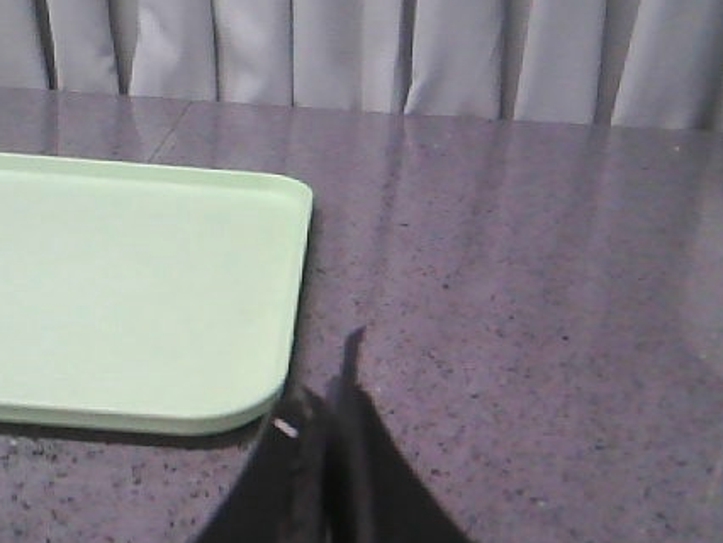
Prompt: What depth would a depth sensor at the camera report for point (78,9)?
[a] 0.718 m
[b] 0.374 m
Response: a

Prompt: Is point (464,112) or point (7,277) the nearer one?
[a] point (7,277)
[b] point (464,112)
Response: a

Prompt: Estimate the extra distance from the camera to point (562,58) compared with point (722,297).
[a] 0.143 m
[b] 0.282 m
[c] 0.201 m
Response: b

Prompt: Which one is closer up, point (309,348) or point (219,39)?
[a] point (219,39)
[b] point (309,348)
Response: b

Prompt: Could you tell me how far apart point (219,39) and point (78,9) really are?
[a] 0.126 m
[b] 0.272 m
[c] 0.588 m
Response: a

